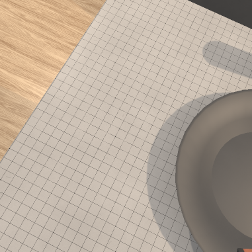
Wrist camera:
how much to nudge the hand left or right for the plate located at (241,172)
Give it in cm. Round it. Something like 11 cm right.
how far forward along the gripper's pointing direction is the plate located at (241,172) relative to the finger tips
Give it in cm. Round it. 17 cm ahead.
